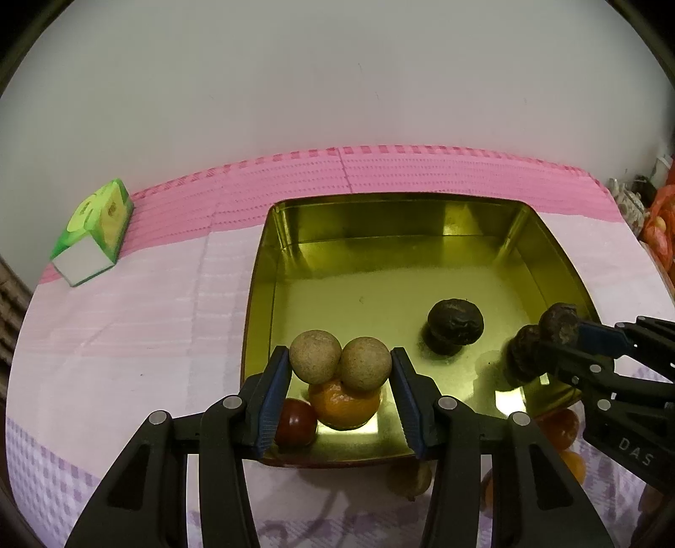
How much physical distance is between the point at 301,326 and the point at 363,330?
4.3 centimetres

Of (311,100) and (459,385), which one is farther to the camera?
(311,100)

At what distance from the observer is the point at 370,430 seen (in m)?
0.137

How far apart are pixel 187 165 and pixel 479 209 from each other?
39.5 centimetres

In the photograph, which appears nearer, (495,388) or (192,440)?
(192,440)

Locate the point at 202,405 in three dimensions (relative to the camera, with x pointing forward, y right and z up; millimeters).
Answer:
(146, -92, -82)

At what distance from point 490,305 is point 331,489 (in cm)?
17.8

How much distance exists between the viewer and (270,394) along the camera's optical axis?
3.34 inches

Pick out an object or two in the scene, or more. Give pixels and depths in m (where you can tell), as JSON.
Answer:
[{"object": "gold metal tray", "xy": [544, 236], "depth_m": 0.173}, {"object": "red fruit", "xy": [295, 422], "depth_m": 0.119}, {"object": "green tissue box", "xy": [91, 232]}]

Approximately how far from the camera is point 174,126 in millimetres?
268

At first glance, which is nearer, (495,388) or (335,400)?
(335,400)

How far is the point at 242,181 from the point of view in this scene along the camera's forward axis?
30.2 cm

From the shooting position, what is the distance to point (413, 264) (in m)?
0.211

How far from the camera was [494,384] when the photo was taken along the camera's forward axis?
0.486ft

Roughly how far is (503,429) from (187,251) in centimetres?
28.1

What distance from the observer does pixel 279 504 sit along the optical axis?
109 mm

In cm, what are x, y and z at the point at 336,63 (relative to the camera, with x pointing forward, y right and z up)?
(24.5, -0.2, 28.7)

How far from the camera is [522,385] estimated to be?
14.4cm
